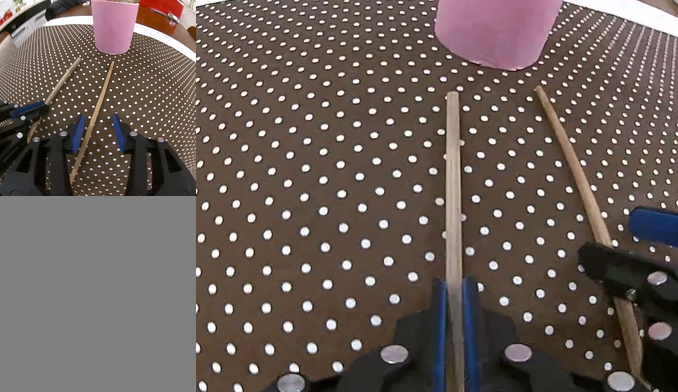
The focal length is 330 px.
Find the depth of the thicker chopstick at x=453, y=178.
Roughly 16 cm
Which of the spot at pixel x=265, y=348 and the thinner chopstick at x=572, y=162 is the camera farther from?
The thinner chopstick at x=572, y=162
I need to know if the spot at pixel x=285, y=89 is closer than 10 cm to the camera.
Nope
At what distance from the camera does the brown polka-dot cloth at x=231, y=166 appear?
Roughly 15 cm
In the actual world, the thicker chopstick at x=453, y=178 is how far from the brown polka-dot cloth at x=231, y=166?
Roughly 12 cm
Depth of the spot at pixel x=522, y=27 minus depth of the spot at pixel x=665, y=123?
Roughly -4 cm
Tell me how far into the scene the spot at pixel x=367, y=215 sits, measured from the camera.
Roughly 15 cm
